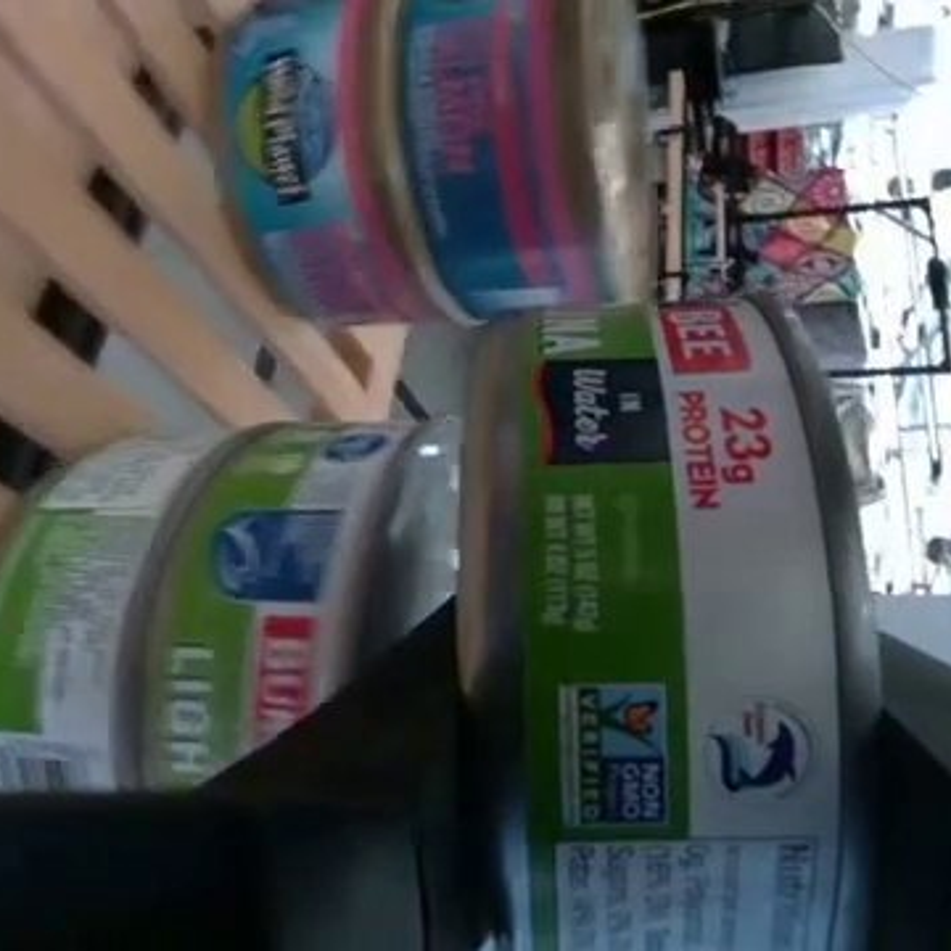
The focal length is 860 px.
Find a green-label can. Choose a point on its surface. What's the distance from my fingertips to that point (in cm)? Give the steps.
Where the fingertips would meet: at (613, 618), depth ~ 10.9 cm
Green-label can: at (669, 637), depth ~ 7.0 cm
Ahead = object depth - fingertip depth = 7.0 - 10.9 = -3.9 cm
Right of the fingertips ~ 0.1 cm
Down from the fingertips ~ -0.5 cm
Distance = sqrt(ahead**2 + right**2 + down**2) = sqrt((-3.9)**2 + 0.1**2 + (-0.5)**2) = 3.9 cm
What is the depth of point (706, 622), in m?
0.070
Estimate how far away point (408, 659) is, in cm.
7.9
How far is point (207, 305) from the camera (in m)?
0.182
